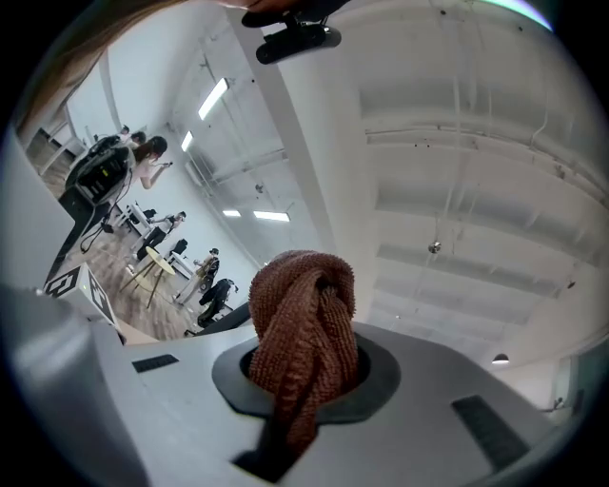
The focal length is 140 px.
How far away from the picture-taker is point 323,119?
3.443ft

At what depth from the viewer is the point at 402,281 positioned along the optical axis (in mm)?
3616

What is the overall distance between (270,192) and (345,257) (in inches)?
117.75

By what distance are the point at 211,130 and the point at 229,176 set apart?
150.4 cm

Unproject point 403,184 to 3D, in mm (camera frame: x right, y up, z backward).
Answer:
(1607, 1040, -2050)

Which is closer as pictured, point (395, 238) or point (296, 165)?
point (296, 165)

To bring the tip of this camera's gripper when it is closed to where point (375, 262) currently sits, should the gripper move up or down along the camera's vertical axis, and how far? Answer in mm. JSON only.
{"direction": "down", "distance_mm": 376}

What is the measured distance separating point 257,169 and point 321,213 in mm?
2944

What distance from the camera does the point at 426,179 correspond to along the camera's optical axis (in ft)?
5.78

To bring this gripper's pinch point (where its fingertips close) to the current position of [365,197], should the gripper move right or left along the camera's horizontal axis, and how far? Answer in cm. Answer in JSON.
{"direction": "right", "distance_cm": 94.5}

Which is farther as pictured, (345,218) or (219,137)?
(219,137)

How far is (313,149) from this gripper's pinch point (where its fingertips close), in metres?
1.24

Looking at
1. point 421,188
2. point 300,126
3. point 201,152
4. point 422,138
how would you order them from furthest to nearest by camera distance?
1. point 201,152
2. point 421,188
3. point 422,138
4. point 300,126

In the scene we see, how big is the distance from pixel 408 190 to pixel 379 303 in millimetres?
4352

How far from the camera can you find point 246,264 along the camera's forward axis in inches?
277.96

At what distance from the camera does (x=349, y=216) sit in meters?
1.79

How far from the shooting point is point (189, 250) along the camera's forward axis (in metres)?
5.29

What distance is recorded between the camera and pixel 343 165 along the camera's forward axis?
1.45 meters

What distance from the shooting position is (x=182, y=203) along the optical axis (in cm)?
472.6

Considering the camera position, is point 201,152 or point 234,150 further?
point 201,152

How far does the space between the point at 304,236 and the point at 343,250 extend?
2970 mm

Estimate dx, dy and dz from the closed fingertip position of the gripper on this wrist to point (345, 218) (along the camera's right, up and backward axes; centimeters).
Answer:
(46.6, 38.8, -159.4)

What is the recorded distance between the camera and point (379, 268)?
148.15 inches

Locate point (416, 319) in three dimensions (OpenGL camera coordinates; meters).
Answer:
(4.006, -2.715, -4.256)

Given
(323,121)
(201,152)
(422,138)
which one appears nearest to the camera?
(323,121)

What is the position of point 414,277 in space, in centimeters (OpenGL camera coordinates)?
(281.6, -83.2, -327.3)

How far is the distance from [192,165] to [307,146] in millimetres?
6122
